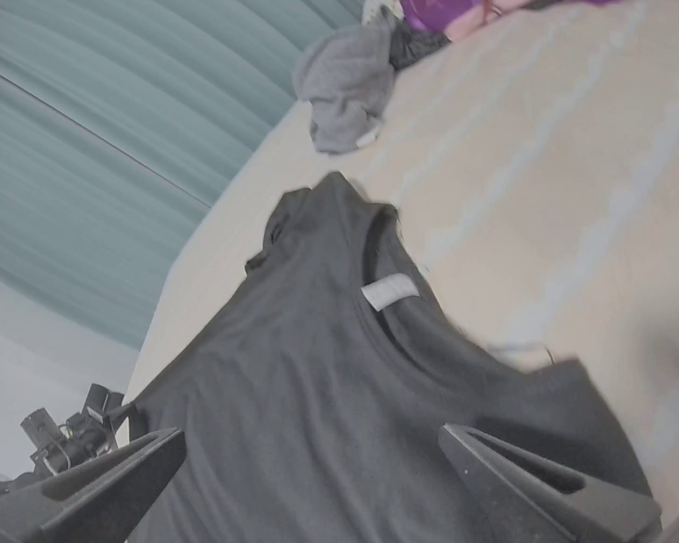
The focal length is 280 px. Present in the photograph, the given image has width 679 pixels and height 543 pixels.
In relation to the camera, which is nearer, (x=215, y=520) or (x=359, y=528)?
(x=359, y=528)

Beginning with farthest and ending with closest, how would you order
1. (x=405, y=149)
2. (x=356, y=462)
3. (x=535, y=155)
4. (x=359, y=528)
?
(x=405, y=149)
(x=535, y=155)
(x=356, y=462)
(x=359, y=528)

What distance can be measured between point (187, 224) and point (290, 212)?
1547mm

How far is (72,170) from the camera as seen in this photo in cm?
116.8

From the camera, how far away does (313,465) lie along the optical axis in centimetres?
15.2

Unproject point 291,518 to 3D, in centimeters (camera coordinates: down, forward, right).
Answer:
(15.7, 13.7, -2.7)

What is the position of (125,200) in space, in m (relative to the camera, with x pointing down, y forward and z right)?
(-0.464, 1.391, -1.288)

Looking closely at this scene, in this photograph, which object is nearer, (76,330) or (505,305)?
(505,305)

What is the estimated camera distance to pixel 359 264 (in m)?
0.21

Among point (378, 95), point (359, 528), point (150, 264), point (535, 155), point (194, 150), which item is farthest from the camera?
point (150, 264)

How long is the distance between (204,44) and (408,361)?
5.339ft

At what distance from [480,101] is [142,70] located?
1.61 meters

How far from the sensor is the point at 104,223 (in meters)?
1.43

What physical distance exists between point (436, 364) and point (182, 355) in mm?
427

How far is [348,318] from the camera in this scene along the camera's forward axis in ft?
0.67

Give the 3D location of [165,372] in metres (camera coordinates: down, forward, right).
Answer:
(0.185, 0.434, -0.319)

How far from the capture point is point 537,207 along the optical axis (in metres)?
0.15

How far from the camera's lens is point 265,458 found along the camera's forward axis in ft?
0.59

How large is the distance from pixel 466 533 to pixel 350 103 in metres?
0.40

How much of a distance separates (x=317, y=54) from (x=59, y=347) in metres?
2.68

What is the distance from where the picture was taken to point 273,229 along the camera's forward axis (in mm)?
349

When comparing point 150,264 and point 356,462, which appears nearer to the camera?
point 356,462

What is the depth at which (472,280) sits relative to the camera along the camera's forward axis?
0.16m
